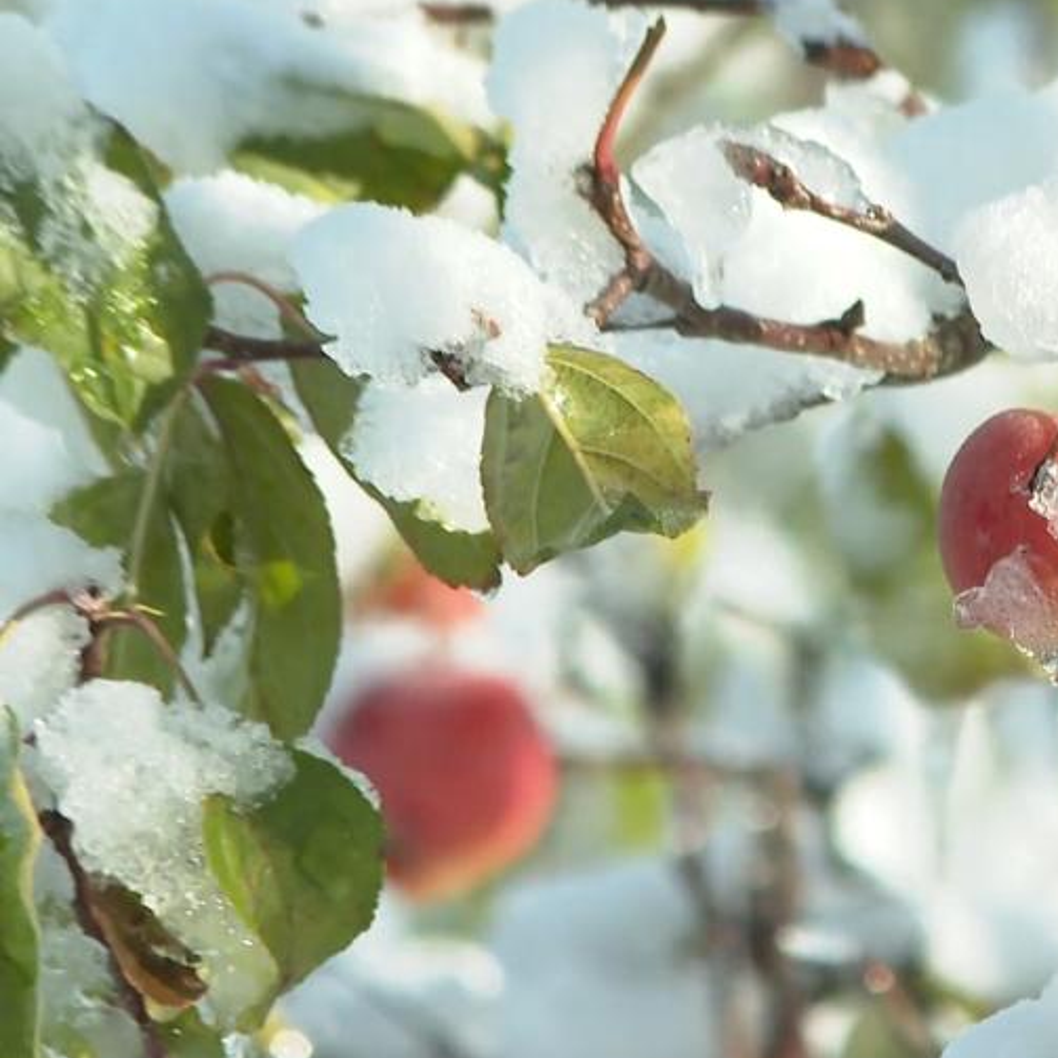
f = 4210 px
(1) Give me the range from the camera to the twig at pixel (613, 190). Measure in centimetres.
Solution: ~53.4 centimetres.
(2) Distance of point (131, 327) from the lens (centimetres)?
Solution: ~53.6 centimetres.
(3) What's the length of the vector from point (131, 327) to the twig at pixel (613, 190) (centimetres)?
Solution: ~6.4 centimetres.
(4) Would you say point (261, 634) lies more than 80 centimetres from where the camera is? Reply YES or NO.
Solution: NO.
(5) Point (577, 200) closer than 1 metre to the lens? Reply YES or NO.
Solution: YES.
